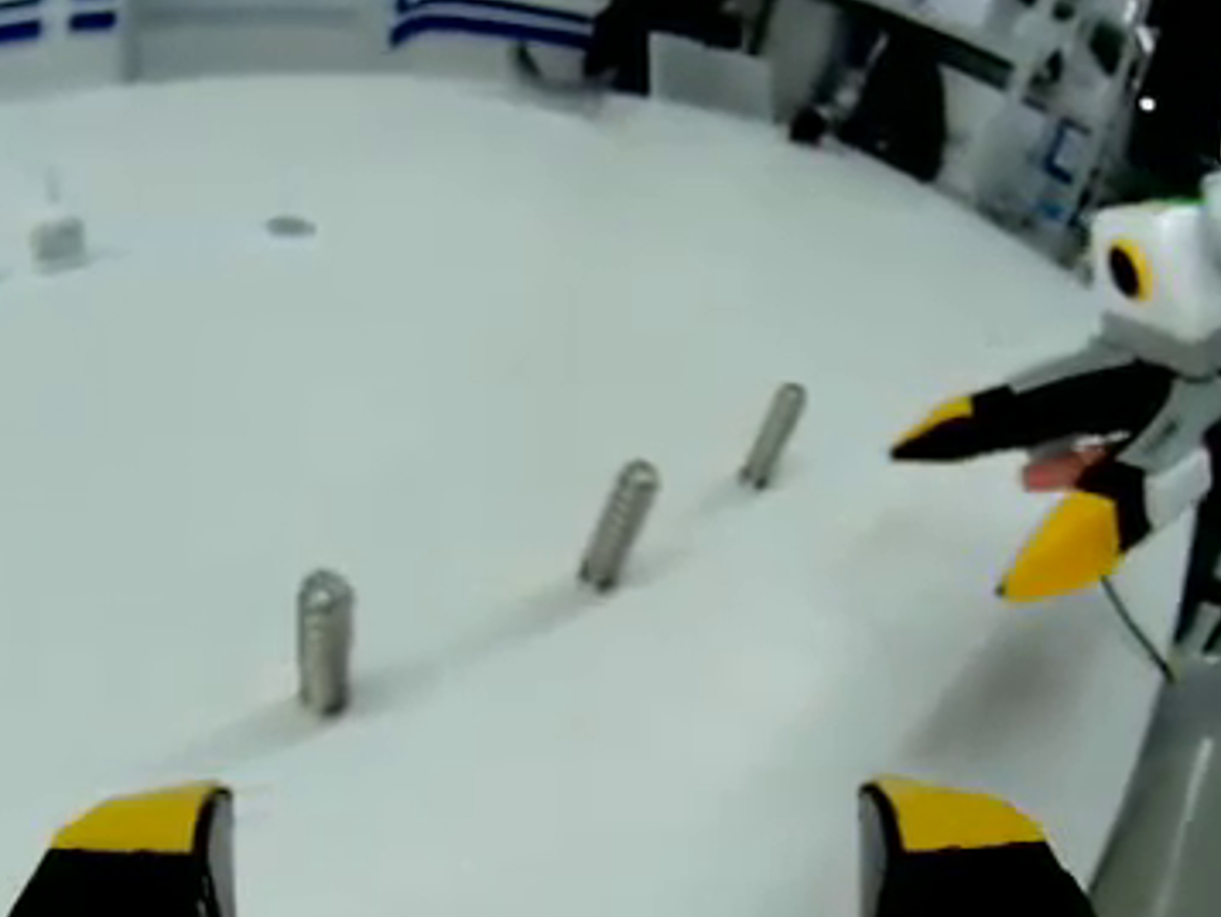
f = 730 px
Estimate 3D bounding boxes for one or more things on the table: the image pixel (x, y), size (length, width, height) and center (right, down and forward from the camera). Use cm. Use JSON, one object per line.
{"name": "silver metal cylinder", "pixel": [326, 603], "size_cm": [1.3, 1.0, 5.8], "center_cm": [-8.0, 5.8, 19.0]}
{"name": "silver metal cylinder", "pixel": [607, 556], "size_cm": [1.6, 0.8, 5.6], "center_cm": [0.2, 2.9, 26.9]}

